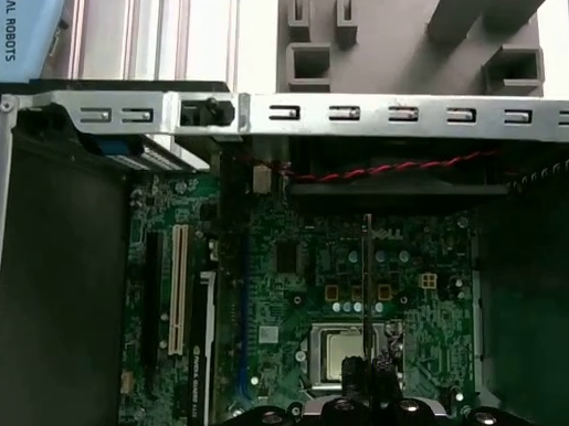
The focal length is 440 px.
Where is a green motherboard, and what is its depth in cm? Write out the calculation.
Position in the image: (292, 310)
Opposite edges: (125, 317), (472, 317)
Size in pixels = 472 − 125 = 347 px
Physical size ≈ 24.3 cm
Distance = focal length × physical size ÷ size in pixels = 440 × 24.3 ÷ 347 = 30.8 cm
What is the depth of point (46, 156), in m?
0.20
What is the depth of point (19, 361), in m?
0.17
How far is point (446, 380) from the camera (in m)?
0.30
